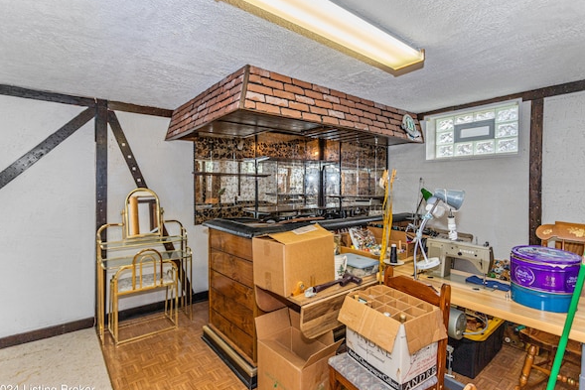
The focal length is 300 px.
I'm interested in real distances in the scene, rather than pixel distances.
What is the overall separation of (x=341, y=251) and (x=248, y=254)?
1067 mm

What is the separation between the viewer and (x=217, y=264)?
2.86m

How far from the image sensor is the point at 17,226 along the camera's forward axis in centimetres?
298

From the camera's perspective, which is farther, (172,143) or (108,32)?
(172,143)

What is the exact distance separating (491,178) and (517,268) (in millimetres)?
1989

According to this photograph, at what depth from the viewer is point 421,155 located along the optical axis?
4.00 m

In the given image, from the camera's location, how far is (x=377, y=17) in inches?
66.5

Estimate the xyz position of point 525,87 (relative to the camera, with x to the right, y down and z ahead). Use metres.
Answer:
(2.32, -1.07, 2.89)

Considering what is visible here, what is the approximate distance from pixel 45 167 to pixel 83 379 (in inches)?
81.1

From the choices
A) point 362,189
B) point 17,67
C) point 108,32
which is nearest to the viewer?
point 108,32

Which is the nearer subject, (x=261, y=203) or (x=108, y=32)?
(x=108, y=32)

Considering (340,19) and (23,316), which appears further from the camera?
(23,316)

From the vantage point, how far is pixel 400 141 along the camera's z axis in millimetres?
3924

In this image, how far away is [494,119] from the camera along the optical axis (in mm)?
3266

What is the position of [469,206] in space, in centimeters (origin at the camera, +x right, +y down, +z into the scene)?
(212, 14, 349)

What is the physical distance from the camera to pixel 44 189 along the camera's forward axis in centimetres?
310

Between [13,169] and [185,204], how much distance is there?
5.39ft

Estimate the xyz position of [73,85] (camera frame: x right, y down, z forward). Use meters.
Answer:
(-2.07, -1.03, 2.88)

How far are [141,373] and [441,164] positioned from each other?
3910mm

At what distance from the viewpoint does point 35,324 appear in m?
3.07

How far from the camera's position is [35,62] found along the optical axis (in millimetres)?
2356

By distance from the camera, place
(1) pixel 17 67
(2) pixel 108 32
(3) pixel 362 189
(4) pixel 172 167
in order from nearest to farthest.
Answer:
1. (2) pixel 108 32
2. (1) pixel 17 67
3. (4) pixel 172 167
4. (3) pixel 362 189

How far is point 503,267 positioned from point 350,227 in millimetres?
1652
